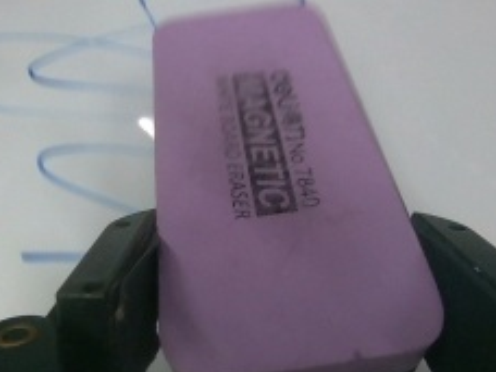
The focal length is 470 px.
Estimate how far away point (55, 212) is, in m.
0.139
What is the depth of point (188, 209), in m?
0.086
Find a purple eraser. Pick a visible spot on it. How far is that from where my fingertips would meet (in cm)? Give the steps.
Where the fingertips would meet: at (273, 251), depth ≈ 11.2 cm
Purple eraser: at (303, 305), depth ≈ 7.4 cm
Ahead = object depth - fingertip depth = 7.4 - 11.2 = -3.8 cm
Right of the fingertips ≈ 0.2 cm
Down from the fingertips ≈ 0.6 cm
Total distance = sqrt(ahead^2 + right^2 + down^2) = sqrt((-3.8)^2 + 0.2^2 + 0.6^2) = 3.9 cm
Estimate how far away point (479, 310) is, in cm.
7.0
